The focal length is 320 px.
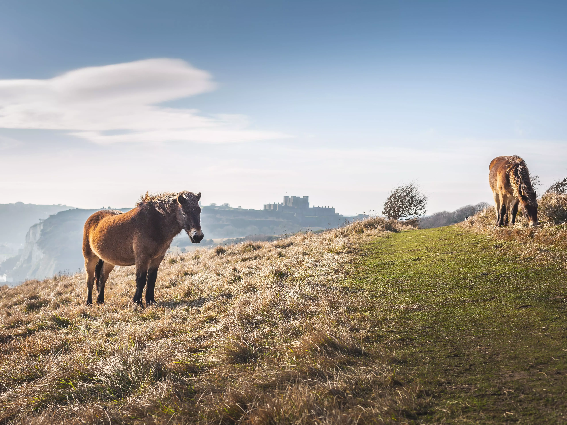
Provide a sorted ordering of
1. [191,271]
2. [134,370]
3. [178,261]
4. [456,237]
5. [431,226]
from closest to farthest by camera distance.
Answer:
[134,370], [456,237], [191,271], [178,261], [431,226]

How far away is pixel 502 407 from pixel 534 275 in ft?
11.6

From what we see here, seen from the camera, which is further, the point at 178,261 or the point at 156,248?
the point at 178,261

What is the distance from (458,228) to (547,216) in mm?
3176

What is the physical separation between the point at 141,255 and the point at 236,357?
5.31 metres

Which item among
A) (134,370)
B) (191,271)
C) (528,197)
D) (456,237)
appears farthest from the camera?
(191,271)

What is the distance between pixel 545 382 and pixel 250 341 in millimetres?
2528

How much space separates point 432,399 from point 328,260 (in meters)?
6.84

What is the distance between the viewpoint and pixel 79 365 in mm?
3325

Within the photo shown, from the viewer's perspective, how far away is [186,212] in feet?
24.7

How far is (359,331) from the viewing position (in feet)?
11.9

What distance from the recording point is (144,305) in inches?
294

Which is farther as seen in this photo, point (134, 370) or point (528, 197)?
point (528, 197)

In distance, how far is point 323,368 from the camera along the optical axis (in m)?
2.72

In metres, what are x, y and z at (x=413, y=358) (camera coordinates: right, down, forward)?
(1.10, 1.25, 2.78)

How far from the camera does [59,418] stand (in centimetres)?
252

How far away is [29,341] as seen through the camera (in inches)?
216

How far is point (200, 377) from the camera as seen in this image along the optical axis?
9.70ft

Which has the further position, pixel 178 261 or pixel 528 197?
pixel 178 261

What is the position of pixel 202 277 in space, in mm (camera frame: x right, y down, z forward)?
(-2581, 2080, 10156)

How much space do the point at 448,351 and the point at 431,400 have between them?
0.81m

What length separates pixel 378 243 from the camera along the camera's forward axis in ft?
36.6

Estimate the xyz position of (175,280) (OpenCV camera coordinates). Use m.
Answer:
(-3.60, 2.25, 10.52)
